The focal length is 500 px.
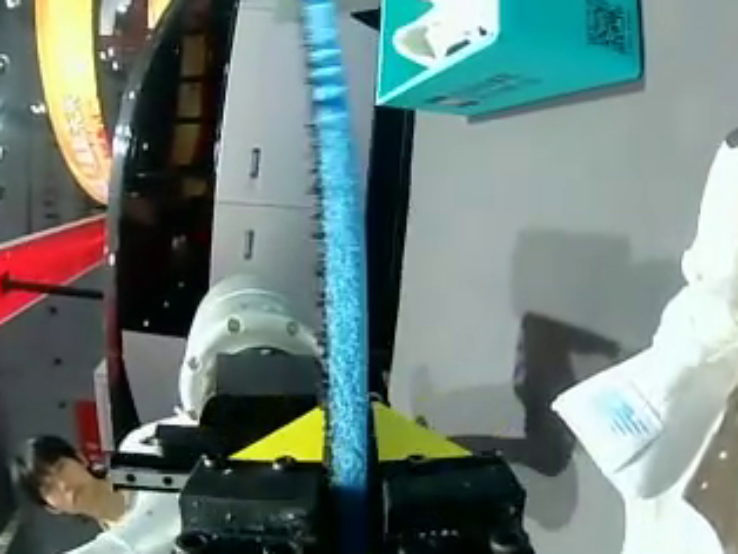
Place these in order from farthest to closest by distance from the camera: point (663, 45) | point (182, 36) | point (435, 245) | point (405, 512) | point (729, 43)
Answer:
point (182, 36)
point (435, 245)
point (663, 45)
point (729, 43)
point (405, 512)

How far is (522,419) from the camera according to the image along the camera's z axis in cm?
52.1

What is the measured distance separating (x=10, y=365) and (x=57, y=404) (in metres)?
0.866

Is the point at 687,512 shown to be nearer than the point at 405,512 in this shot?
No

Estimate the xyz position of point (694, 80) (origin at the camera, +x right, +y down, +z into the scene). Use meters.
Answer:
(0.237, -0.134, 0.282)

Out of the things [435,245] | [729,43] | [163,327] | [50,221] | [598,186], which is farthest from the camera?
[50,221]

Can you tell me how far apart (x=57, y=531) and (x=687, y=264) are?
306.98 inches

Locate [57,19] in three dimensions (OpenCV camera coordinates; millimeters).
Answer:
(-3964, -3184, 4794)

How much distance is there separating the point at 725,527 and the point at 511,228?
44.3cm

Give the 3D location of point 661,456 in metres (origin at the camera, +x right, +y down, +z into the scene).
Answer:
(0.117, 0.075, 0.166)

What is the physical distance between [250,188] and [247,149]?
205mm

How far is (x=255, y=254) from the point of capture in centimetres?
252.5

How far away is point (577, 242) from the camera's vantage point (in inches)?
17.39

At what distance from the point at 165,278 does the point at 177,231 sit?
271mm

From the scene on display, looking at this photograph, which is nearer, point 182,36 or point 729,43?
point 729,43

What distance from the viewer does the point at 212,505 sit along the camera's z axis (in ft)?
0.238

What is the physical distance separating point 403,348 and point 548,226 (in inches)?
20.71

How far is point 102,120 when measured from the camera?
5329mm

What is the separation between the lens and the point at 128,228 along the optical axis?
2464mm

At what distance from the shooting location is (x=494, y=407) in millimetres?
587

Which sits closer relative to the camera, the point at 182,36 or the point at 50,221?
the point at 182,36

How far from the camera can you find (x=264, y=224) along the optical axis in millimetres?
2500

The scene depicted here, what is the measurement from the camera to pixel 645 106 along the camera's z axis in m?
0.338
